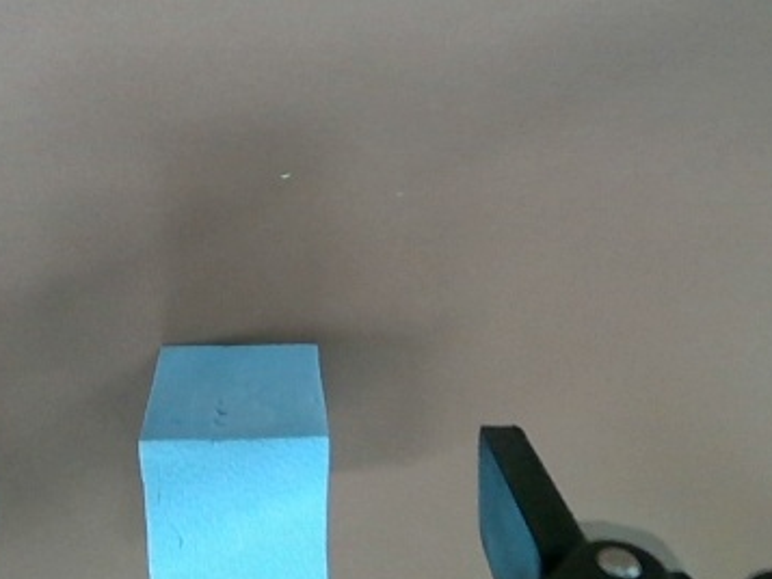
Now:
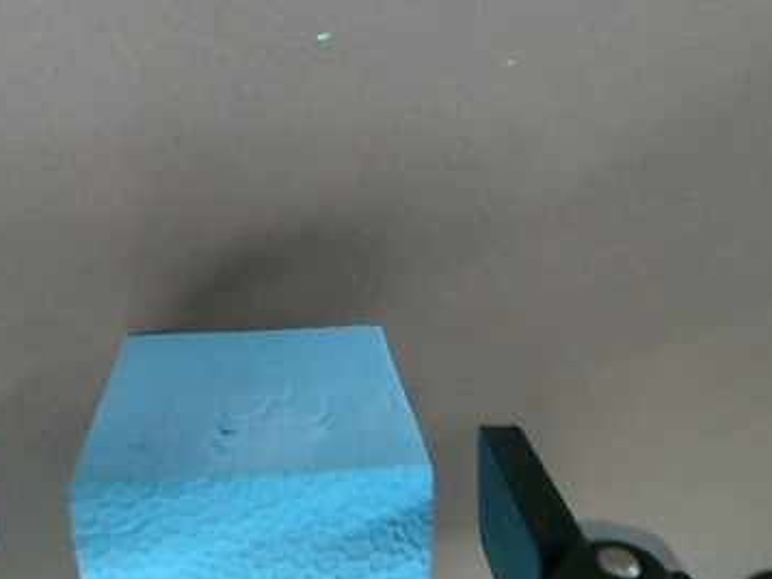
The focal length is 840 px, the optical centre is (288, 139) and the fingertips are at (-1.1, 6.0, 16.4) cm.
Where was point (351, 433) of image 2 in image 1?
[290, 416]
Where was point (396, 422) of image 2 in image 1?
[316, 411]
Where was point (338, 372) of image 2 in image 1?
[286, 376]
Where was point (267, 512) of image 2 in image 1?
[243, 466]
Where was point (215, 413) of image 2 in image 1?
[215, 401]
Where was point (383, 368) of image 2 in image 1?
[313, 374]
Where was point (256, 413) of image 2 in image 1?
[238, 402]
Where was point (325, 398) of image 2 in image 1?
[277, 394]
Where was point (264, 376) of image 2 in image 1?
[243, 378]
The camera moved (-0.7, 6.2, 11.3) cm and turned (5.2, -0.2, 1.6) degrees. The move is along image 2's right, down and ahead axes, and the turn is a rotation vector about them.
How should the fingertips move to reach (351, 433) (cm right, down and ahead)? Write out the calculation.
Match in image 1: (290, 416)
Lens distortion: small
Corrected for the turn = (290, 416) rotated by (-5.2, 0.2, -1.6) degrees = (302, 503)
Shift in y = 503 − 433 = 70 px
Pixels from centre = 503 − 139 = 364 px
Depth = (focal length × move down − pixels from centre × move ahead) ÷ shift = (840 × 6.2 − 364 × 11.3) ÷ 70 = (5208 − 4113.2) ÷ 70 = 1094.8 ÷ 70 = 15.6 cm
Right of the camera = (x − centre x) × depth ÷ focal length = (351 − 288) × 15.6 ÷ 840 = 1.2 cm
Down from the camera = (y − centre y) × depth ÷ focal length = (433 − 139) × 15.6 ÷ 840 = 5.5 cm
From the fingertips = (right, down, depth) − fingertips = (1.2, 5.5, 15.6) − (-1.1, 6.0, 16.4) = (2.3, -0.5, -0.8) cm
Would the fingertips close on that exact spot? maybe
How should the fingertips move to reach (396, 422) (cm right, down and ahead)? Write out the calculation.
Match in image 1: (316, 411)
Lens distortion: small
Corrected for the turn = (316, 411) rotated by (-5.2, 0.2, -1.6) degrees = (329, 497)
Shift in y = 497 − 422 = 75 px
Pixels from centre = 497 − 139 = 358 px
Depth = (focal length × move down − pixels from centre × move ahead) ÷ shift = (840 × 6.2 − 358 × 11.3) ÷ 75 = (5208 − 4045.4) ÷ 75 = 1162.6 ÷ 75 = 15.5 cm
Right of the camera = (x − centre x) × depth ÷ focal length = (396 − 288) × 15.5 ÷ 840 = 2.0 cm
Down from the camera = (y − centre y) × depth ÷ focal length = (422 − 139) × 15.5 ÷ 840 = 5.2 cm
From the fingertips = (right, down, depth) − fingertips = (2.0, 5.2, 15.5) − (-1.1, 6.0, 16.4) = (3.1, -0.8, -0.9) cm
Would the fingertips close on that exact spot? maybe
